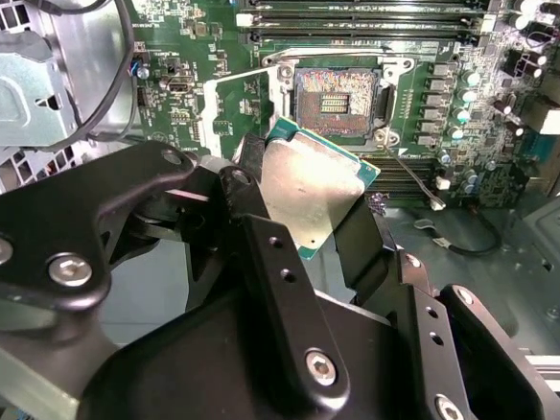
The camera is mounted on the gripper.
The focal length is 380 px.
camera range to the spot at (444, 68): 25 cm
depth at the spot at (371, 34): 24 cm
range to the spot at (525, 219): 27 cm
